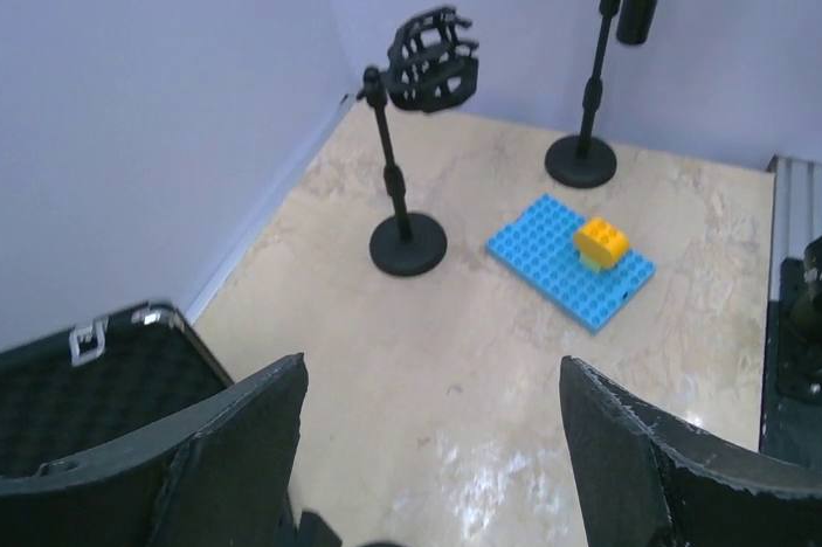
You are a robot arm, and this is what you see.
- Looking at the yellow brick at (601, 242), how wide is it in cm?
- 6.0cm.
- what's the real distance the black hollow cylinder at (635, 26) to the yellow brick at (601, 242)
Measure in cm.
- 24.1cm.
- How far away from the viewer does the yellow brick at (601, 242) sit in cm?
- 61.0cm.
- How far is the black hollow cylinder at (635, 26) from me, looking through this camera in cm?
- 54.5cm.
